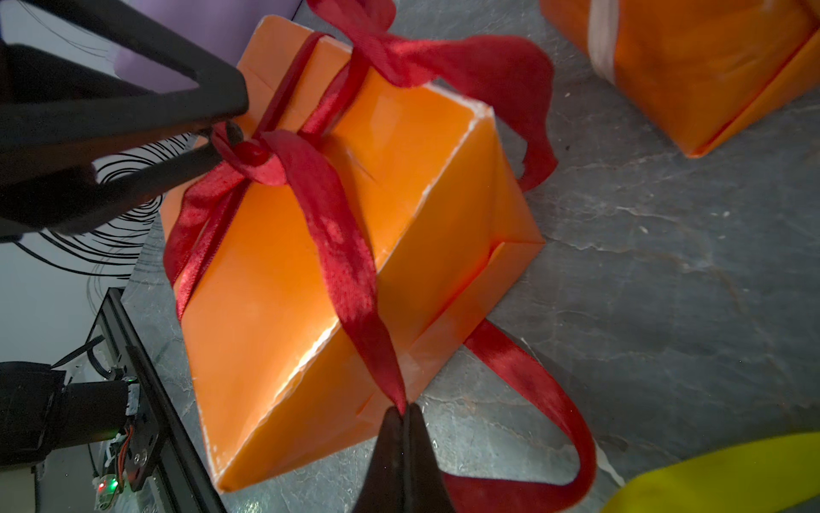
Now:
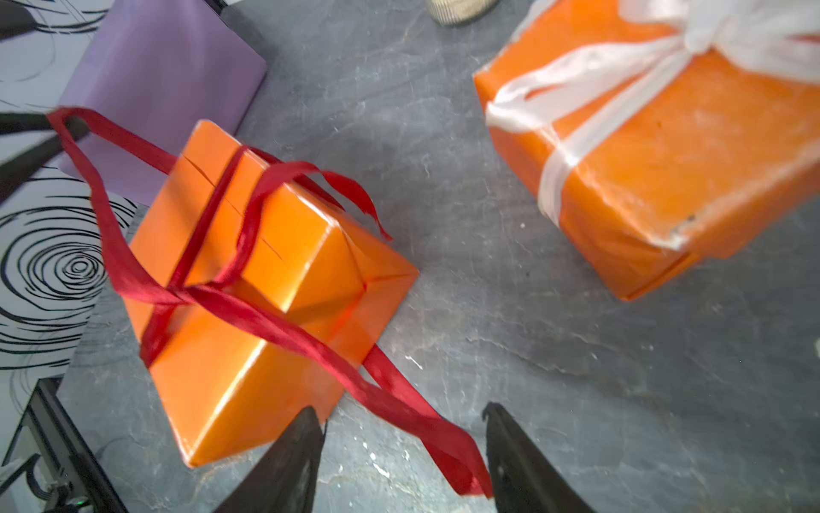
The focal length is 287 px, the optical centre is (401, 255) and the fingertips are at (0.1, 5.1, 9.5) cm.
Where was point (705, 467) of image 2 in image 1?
[789, 352]
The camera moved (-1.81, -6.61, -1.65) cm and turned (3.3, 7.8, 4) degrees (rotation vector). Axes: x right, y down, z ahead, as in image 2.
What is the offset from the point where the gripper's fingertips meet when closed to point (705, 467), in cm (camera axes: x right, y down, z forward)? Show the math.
In image 1: (789, 352)
Lens distortion: small
Corrected for the turn = (789, 352) rotated by (-3.3, -7.8, -4) degrees = (705, 332)
Parallax in y = 332 - 467 = -135 px
Pixels from centre = 332 - 255 = 77 px
Depth = (focal length * move down - pixels from centre * move ahead) / parallax = (287 * (-6.61) - 77 * (-1.65)) / (-135) = (-1897.07 - (-127.05)) / (-135) = -1770.02 / (-135) = 13.1 cm
Right of the camera: about 14.0 cm
Down from the camera: about 9.1 cm
From the fingertips = (right, down, depth) - fingertips = (14.0, 9.1, 13.1) - (0.1, 5.1, 9.5) = (13.9, 4.0, 3.6) cm
Would the fingertips close on that exact spot? no
